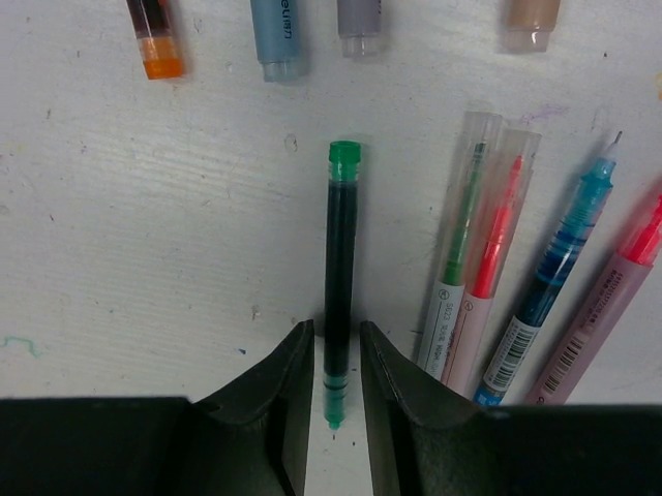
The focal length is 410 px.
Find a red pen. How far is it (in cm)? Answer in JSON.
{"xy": [502, 207], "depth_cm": 12.1}
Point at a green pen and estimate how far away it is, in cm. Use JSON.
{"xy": [479, 138], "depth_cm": 11.7}
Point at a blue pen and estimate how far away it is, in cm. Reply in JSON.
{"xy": [575, 227], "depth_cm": 12.1}
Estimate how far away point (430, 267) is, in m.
0.139
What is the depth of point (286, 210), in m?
0.135
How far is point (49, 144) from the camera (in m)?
0.132
